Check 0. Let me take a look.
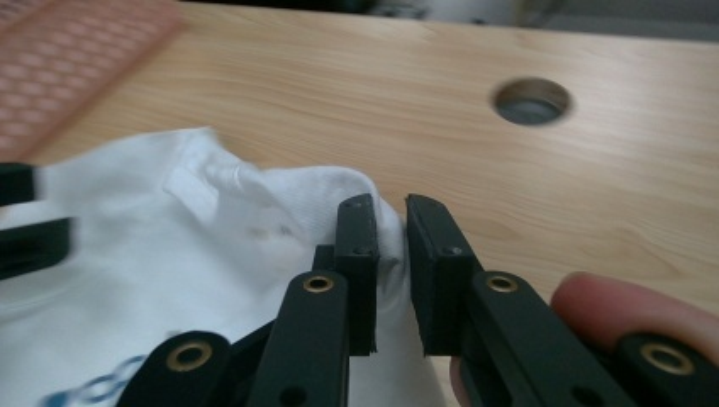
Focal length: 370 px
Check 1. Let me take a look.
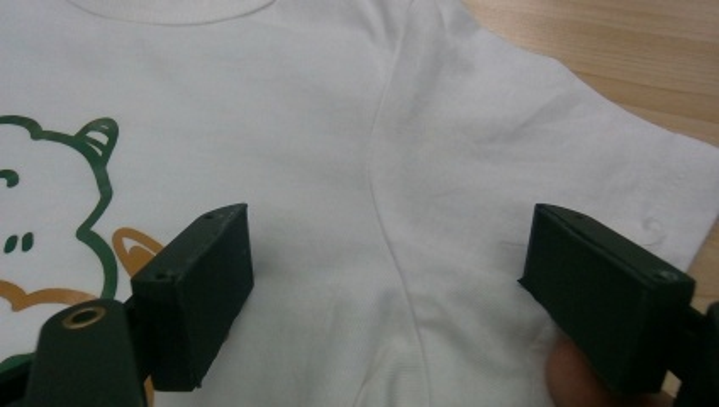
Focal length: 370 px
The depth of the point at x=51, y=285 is 10cm.
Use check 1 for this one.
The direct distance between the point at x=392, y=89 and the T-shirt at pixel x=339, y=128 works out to 3cm.
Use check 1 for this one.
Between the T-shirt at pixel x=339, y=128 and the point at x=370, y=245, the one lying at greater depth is the T-shirt at pixel x=339, y=128.
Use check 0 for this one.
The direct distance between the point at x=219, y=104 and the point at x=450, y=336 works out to 28cm.
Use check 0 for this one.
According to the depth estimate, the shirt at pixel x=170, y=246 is 21cm from the camera.
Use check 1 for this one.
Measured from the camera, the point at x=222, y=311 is 7cm away.
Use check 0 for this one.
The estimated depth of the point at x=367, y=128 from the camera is 25cm.
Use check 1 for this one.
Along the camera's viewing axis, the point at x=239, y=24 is 16cm out.
